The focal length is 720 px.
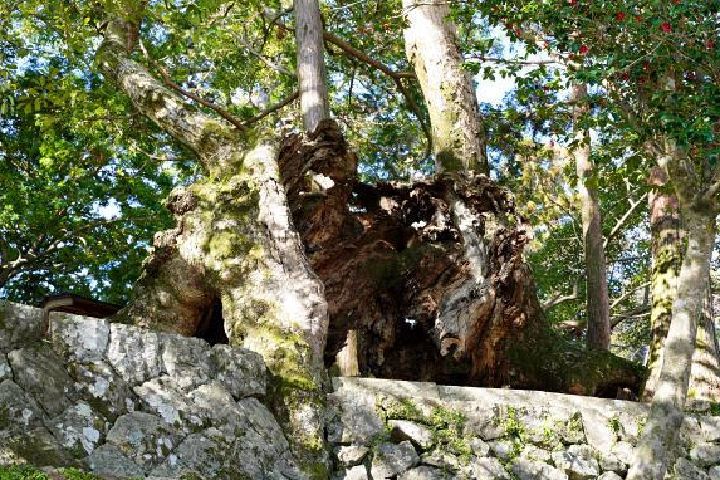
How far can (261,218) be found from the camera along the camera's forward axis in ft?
19.8

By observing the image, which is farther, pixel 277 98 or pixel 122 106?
pixel 277 98

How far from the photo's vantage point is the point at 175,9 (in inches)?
338

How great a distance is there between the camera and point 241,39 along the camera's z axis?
1132 centimetres

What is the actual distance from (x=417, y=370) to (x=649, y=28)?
373 centimetres

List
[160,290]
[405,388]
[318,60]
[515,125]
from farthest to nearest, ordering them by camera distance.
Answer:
[515,125]
[318,60]
[160,290]
[405,388]

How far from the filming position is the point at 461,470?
5.12 m

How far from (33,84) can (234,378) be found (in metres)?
10.3

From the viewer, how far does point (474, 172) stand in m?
7.72

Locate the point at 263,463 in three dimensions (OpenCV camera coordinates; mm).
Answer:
(-589, 1360, 4416)

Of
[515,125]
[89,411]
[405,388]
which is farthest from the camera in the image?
[515,125]

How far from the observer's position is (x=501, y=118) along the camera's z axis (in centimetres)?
1153

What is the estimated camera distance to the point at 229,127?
6.98m

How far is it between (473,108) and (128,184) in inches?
295

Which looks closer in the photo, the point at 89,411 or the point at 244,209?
the point at 89,411

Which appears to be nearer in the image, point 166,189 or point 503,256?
point 503,256

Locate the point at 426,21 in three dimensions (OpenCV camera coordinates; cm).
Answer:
(84, -273, 907)

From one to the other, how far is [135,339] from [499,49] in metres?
12.1

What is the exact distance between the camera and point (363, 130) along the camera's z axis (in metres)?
14.5

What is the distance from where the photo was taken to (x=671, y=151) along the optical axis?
6.21 meters

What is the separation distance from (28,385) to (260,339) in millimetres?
1866

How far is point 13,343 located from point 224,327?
249 centimetres

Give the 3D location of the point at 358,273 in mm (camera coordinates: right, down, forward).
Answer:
(-12, 337, 7309)
